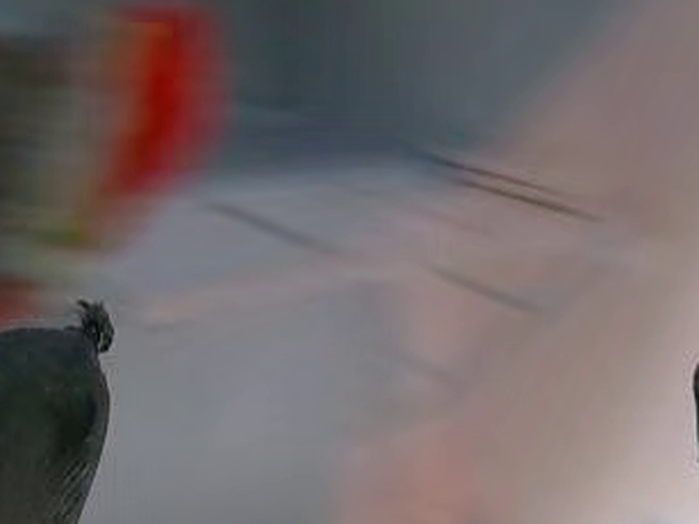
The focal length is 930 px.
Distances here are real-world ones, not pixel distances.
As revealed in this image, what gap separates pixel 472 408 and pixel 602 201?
4.89 inches

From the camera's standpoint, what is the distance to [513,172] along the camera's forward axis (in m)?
0.385

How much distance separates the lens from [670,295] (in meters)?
0.339

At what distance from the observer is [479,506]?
0.432 meters

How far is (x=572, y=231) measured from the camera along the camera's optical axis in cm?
36.9

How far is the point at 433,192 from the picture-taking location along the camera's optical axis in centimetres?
39.3

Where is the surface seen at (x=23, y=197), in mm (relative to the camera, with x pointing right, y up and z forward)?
(-68, 14, 192)

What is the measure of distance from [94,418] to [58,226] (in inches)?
4.20

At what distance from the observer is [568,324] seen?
37.9 cm

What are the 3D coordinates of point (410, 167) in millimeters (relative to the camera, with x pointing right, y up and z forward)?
(26, 41, 401)

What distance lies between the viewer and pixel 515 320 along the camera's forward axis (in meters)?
0.401

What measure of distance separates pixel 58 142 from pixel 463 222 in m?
0.233

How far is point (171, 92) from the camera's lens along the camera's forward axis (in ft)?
0.661

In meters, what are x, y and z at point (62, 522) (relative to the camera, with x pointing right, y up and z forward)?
(-0.028, -0.025, 0.088)

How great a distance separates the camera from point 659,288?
343mm
